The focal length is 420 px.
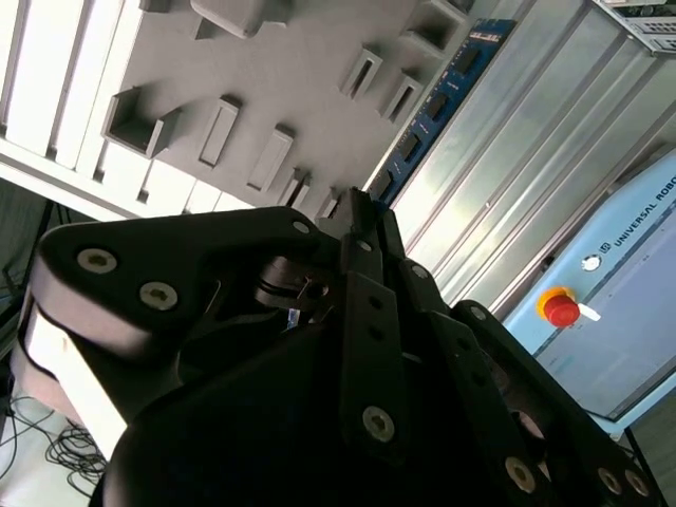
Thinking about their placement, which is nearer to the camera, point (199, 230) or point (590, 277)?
point (199, 230)

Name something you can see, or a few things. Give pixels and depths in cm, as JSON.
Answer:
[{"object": "ram", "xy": [435, 104], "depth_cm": 16.1}, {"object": "red stop button", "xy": [559, 310], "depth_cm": 37.6}]

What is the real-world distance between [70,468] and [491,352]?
6.706 feet

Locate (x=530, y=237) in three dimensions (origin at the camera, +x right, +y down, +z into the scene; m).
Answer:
(0.186, -0.013, 0.400)

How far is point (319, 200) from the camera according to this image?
0.37 metres

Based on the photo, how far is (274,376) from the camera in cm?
7.3

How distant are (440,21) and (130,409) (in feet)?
0.99

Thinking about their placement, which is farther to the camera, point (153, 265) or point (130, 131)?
point (130, 131)

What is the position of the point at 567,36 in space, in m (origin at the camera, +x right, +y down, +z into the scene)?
(0.177, -0.164, 0.317)

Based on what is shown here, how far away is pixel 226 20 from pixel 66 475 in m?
2.07

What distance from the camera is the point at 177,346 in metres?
0.07

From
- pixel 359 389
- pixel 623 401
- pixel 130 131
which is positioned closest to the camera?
pixel 359 389

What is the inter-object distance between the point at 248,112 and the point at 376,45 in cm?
11.0

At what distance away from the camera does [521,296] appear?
43.1 centimetres

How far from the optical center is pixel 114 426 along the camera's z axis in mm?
65

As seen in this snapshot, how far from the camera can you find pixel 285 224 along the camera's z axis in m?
0.12

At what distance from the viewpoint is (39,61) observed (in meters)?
0.32

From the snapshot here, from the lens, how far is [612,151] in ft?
1.19
